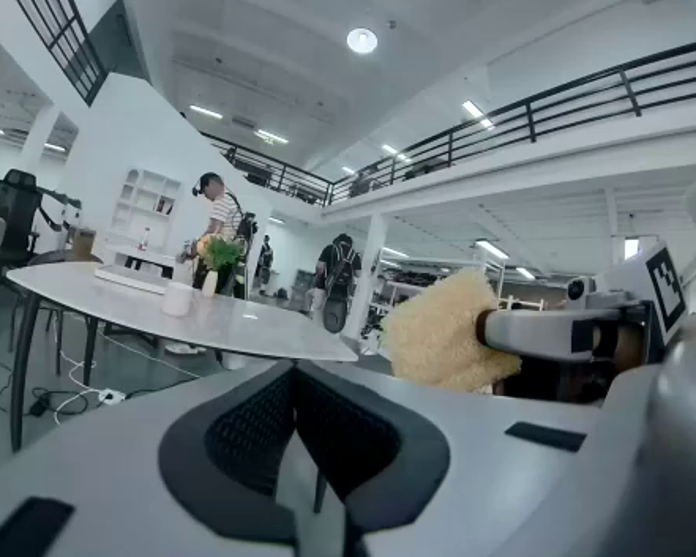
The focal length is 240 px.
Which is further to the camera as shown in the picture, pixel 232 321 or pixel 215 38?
pixel 215 38

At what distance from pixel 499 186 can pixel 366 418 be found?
11.295 ft

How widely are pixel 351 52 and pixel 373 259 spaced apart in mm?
3845

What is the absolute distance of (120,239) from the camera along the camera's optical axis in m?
2.455

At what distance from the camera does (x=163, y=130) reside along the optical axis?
2597 mm

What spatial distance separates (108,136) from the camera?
80.06 inches

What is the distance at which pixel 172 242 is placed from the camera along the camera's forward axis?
9.806 feet

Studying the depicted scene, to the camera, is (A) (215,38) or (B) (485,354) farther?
(A) (215,38)

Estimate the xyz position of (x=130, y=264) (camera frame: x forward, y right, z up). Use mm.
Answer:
(1334, -1629, 60)

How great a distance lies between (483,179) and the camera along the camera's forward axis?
286.1 centimetres

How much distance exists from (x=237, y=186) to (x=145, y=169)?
61.53 inches

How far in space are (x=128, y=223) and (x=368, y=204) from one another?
163.86 inches

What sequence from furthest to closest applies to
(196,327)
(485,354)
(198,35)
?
(198,35) → (196,327) → (485,354)

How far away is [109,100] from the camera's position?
1.893 m

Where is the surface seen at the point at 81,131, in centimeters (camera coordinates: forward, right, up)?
(172.2, -390.1, 214.3)

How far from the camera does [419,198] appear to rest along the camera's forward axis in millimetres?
3617

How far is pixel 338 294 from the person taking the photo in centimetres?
265.4

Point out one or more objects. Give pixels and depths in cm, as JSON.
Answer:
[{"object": "sponge", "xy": [445, 332], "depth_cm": 16.6}, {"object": "cup", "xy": [179, 300], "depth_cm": 55.6}]
